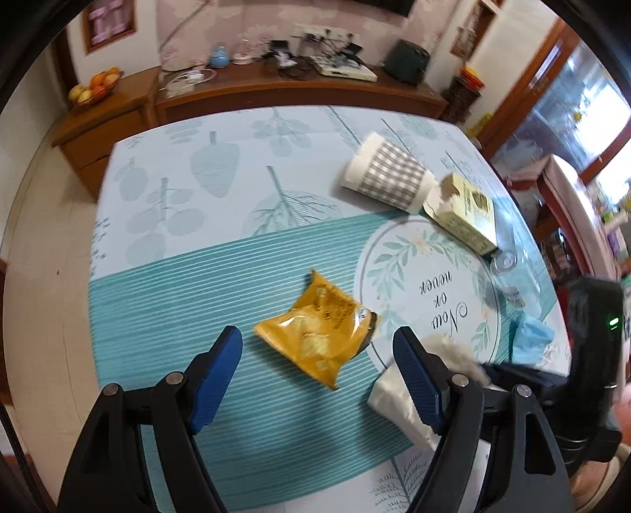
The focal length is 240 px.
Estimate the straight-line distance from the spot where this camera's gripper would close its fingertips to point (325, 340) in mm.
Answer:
33

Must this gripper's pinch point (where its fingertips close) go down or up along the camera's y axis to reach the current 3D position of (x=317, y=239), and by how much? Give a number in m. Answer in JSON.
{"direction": "up", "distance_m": 0.060}

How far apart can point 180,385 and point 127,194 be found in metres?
0.236

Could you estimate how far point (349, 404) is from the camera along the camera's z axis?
0.555 ft

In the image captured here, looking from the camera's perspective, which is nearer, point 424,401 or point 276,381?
point 424,401

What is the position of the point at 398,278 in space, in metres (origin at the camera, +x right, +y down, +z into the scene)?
(0.079, 0.011, 0.222)

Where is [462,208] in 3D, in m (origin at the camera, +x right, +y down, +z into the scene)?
(0.173, -0.069, 0.242)

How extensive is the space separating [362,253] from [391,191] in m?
0.069

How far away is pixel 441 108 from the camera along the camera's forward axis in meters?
1.290

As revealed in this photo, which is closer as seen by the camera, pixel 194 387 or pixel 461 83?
pixel 194 387

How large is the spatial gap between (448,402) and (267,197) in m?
0.220

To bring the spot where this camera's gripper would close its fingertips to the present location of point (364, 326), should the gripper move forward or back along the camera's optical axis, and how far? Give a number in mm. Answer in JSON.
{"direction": "forward", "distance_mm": 32}

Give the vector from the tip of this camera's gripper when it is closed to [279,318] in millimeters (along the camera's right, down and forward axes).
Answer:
(-24, 0, 33)

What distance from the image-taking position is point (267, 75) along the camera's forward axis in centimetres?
89.1

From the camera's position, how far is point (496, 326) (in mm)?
227

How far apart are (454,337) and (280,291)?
17.7 centimetres

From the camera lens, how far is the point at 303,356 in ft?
0.499

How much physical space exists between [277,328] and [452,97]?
200.9cm

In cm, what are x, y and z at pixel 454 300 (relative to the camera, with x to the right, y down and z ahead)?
(14.9, 3.6, 22.7)

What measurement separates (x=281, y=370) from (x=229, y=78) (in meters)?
1.232

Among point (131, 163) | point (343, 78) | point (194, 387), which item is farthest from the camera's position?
point (343, 78)

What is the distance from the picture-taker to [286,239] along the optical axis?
0.215 m

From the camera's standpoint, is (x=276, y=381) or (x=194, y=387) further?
(x=276, y=381)

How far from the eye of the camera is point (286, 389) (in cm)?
16.6

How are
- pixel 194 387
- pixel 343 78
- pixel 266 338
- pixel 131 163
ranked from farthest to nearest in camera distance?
pixel 343 78 → pixel 131 163 → pixel 266 338 → pixel 194 387

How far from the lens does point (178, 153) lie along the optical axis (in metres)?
0.232

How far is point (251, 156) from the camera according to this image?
0.814 feet
